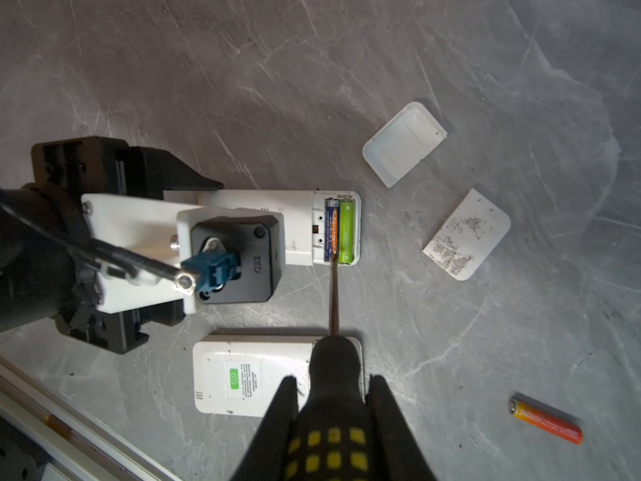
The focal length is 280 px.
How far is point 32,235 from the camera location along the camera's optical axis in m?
0.12

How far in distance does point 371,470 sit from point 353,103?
21.9 centimetres

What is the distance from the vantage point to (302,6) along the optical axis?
0.751ft

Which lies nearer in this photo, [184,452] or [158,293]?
[158,293]

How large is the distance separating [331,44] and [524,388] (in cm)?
28.4

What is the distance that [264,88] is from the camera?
238mm

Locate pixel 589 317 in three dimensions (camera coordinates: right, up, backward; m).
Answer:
(0.185, -0.049, -0.188)

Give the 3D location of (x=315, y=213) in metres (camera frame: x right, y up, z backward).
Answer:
(-0.004, 0.020, -0.211)

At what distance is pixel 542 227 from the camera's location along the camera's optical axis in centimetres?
19.3

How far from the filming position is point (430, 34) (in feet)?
0.68

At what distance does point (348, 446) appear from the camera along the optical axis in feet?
0.21

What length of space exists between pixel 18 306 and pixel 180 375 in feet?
0.54

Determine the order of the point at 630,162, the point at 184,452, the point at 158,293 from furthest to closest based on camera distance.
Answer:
the point at 184,452 → the point at 630,162 → the point at 158,293

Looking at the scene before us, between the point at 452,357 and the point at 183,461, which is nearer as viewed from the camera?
the point at 452,357

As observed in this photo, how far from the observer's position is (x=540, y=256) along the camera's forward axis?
194 mm

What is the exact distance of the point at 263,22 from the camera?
23.7cm

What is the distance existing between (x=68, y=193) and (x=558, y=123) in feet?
0.98
